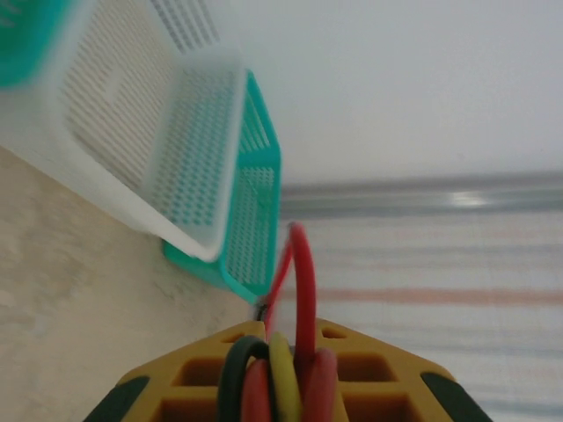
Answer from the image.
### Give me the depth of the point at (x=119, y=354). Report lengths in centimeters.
38.4cm.

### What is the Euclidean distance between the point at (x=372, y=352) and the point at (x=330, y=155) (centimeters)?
82.9cm.

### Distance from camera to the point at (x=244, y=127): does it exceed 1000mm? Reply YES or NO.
NO.

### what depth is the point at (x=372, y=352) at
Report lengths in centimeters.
7.1cm.

